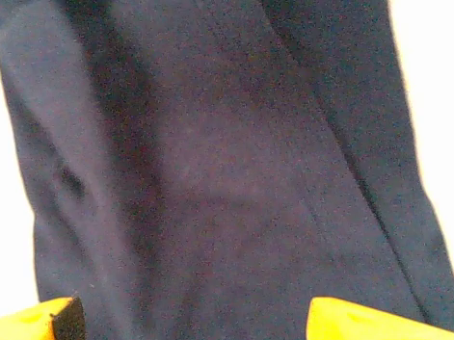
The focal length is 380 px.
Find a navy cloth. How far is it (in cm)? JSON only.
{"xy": [204, 90], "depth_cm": 18.0}
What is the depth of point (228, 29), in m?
0.176
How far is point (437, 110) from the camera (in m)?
0.158
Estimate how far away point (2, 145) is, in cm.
20.7
